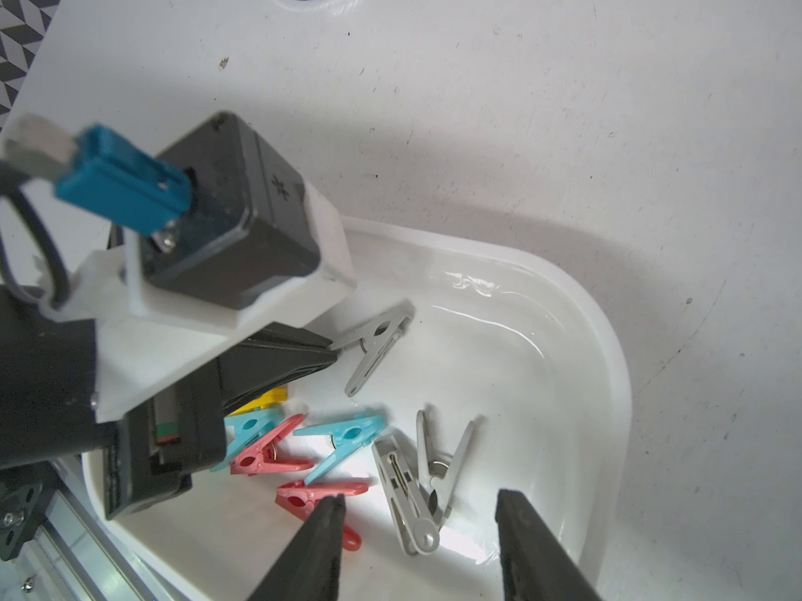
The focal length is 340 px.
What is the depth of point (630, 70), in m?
0.187
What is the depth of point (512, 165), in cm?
19.7
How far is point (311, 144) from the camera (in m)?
0.245
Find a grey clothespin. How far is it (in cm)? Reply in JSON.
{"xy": [382, 330], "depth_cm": 20.1}
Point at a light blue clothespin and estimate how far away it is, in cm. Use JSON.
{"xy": [352, 434], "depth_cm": 19.3}
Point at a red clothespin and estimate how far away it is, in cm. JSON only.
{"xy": [299, 497], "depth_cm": 19.5}
